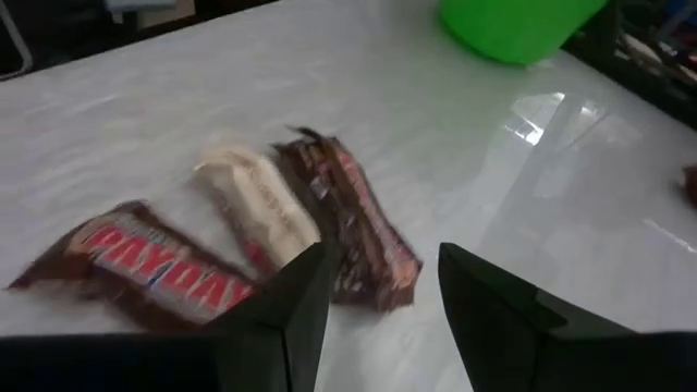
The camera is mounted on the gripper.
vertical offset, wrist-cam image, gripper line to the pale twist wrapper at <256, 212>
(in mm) 3 up
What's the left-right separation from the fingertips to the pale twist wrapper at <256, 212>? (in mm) 47 to the left
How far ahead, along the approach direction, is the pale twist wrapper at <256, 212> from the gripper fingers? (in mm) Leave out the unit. 29
